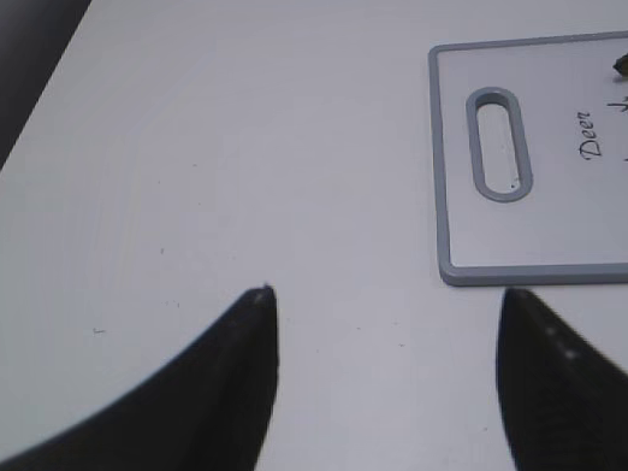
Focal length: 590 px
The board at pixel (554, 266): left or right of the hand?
I'm going with right.
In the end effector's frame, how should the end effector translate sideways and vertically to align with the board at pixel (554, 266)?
You'd move 10.6 cm to the right and 10.7 cm down.
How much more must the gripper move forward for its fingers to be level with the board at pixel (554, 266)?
About 21.9 cm along the axis.
